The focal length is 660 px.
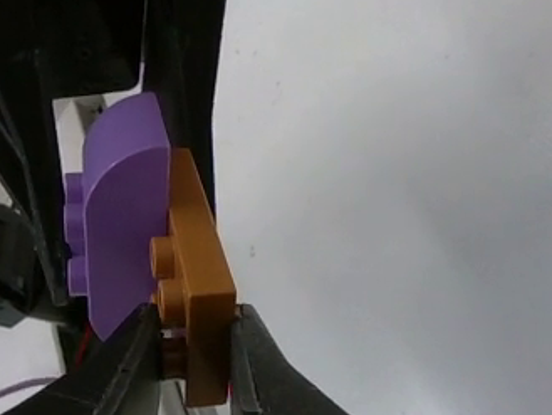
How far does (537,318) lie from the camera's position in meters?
0.303

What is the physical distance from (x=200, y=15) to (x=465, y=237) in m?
0.210

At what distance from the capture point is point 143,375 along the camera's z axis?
0.316 feet

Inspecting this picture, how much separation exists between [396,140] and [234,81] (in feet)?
0.647

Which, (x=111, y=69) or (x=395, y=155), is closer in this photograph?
(x=111, y=69)

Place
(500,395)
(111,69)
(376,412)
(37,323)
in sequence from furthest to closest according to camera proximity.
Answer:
(37,323)
(376,412)
(500,395)
(111,69)

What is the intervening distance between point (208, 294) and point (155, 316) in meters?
0.013

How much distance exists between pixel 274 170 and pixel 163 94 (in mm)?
277

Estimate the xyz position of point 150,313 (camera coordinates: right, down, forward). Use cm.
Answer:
(-2.6, 2.1, 13.1)

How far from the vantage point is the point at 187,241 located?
5.65 inches

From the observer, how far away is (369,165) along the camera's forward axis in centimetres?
40.9

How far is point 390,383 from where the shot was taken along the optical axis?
13.68 inches

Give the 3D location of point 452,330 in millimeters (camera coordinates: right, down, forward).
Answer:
(86, 61, 332)

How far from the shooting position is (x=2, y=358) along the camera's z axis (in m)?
0.729

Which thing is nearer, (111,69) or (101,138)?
(101,138)

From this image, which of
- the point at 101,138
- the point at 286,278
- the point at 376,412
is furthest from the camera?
the point at 286,278

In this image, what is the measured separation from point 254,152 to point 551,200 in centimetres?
23.6

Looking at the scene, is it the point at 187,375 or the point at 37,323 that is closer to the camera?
the point at 187,375

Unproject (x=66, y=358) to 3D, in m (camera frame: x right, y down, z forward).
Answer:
(-0.200, 0.144, 0.608)

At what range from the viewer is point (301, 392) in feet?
0.299

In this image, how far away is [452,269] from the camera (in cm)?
34.4

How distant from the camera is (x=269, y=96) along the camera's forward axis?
50.9cm
